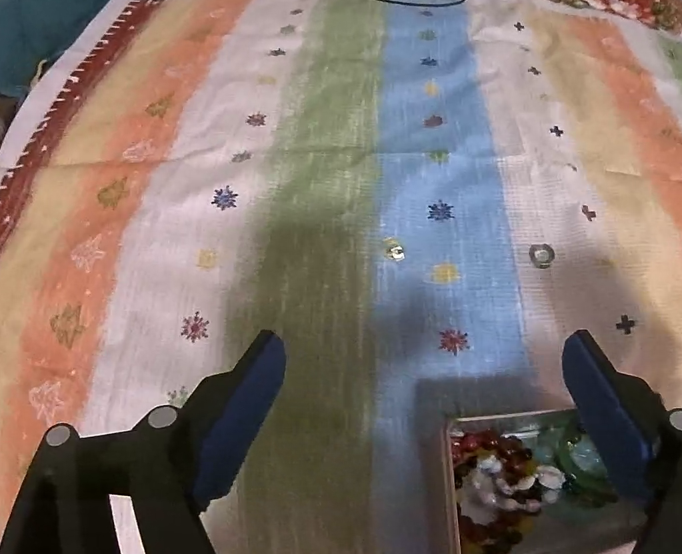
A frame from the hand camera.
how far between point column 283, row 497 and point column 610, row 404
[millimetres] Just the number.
216
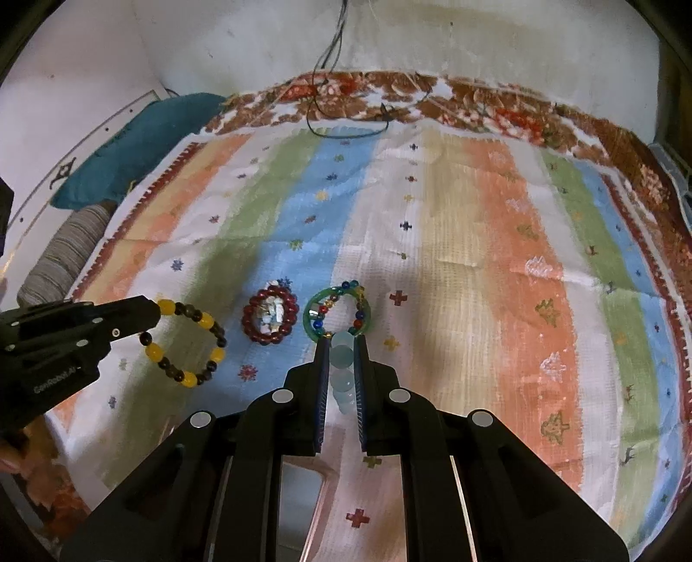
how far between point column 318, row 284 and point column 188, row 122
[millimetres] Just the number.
815
